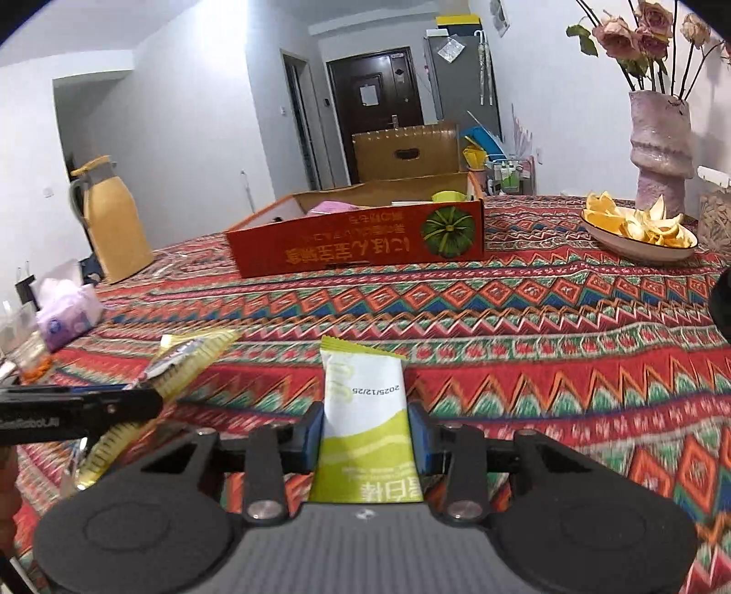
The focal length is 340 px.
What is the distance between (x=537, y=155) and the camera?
1.508m

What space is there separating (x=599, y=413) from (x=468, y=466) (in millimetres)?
142

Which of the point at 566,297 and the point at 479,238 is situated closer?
the point at 566,297

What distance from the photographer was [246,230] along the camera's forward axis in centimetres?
39.8

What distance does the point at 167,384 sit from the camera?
17.9 cm

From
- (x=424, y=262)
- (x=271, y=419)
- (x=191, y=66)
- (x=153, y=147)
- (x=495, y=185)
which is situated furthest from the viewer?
(x=153, y=147)

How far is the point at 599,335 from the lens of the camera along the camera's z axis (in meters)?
0.215

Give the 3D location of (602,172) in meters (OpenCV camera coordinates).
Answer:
(0.771, -0.516, 0.828)

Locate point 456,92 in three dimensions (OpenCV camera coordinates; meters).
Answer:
(0.756, -2.014, 2.288)

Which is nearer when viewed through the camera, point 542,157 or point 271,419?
point 271,419

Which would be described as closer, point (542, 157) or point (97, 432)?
point (97, 432)

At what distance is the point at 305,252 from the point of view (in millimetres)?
398

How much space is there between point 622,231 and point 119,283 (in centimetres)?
91.5

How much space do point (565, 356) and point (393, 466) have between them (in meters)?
0.162

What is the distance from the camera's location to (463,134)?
2459 millimetres

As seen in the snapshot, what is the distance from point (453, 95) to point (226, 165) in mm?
2059

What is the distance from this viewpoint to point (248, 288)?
16.15 inches

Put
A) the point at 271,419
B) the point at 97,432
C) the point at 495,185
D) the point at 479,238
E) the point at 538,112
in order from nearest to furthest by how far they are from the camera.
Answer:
1. the point at 97,432
2. the point at 271,419
3. the point at 479,238
4. the point at 538,112
5. the point at 495,185

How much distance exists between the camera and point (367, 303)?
1.043 feet

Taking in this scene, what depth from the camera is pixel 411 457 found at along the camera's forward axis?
0.114m

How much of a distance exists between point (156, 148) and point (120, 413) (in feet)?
11.754

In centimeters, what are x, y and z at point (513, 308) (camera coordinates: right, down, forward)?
(12.3, -1.9, 26.8)

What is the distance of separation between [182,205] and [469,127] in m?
2.771
